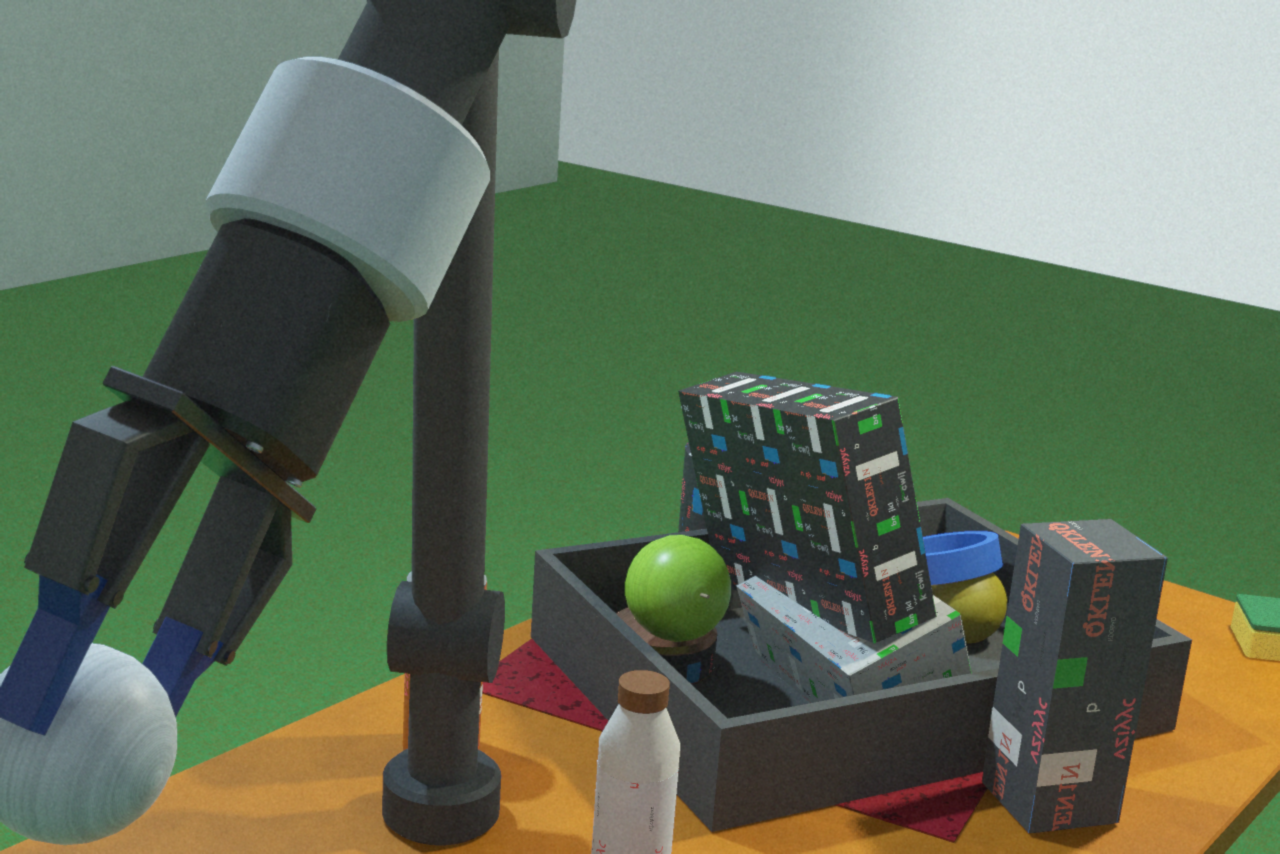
<question>Let me know the depth of the bottle at (637, 770). [cm] Answer in a sentence.</question>
<answer>I'd say 97.0 centimetres.</answer>
<question>How far back from the lens is the box at (812, 498)? [cm] Tell me briefly.</question>
<answer>117.4 centimetres from the camera.</answer>
<question>Please estimate how far the bottle at (637, 770) lies from the box at (812, 498). [cm] Tell me briefly.</question>
<answer>Somewhere around 28.3 centimetres.</answer>
<question>How far does the camera sit from the ball at (90, 755)? [cm] Tell me briefly.</question>
<answer>Around 44.8 centimetres.</answer>
<question>Need to know how much deeper the point at (586, 527) is than the point at (777, 754). [cm] Tell me briefly.</question>
<answer>Roughly 220.3 centimetres farther from the camera.</answer>
